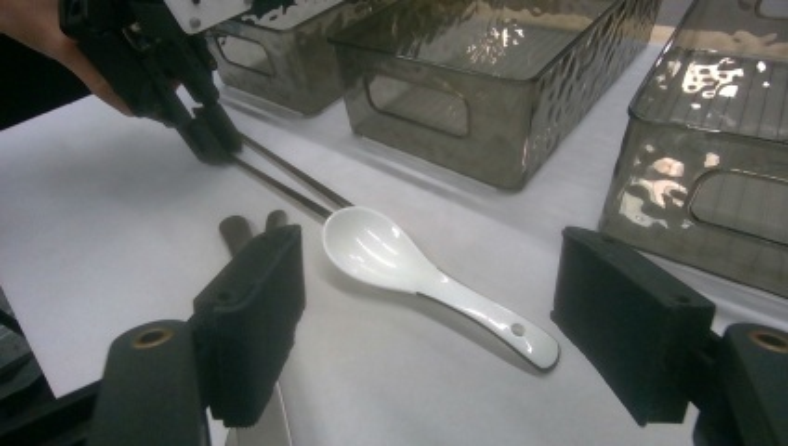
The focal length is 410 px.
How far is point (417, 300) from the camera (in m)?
0.212
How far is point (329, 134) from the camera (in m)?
0.334
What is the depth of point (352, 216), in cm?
23.3
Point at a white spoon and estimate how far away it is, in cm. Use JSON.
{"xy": [372, 251], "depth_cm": 22.9}
